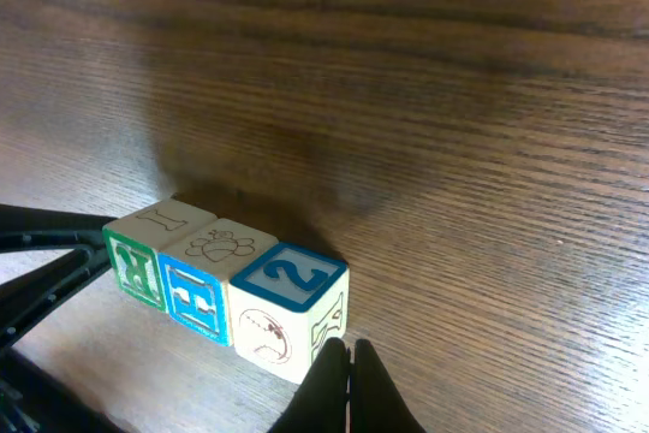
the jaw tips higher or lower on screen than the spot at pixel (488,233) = lower
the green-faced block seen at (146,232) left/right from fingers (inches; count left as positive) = 3
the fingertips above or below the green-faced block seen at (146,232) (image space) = below
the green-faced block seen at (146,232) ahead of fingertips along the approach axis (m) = 0.05
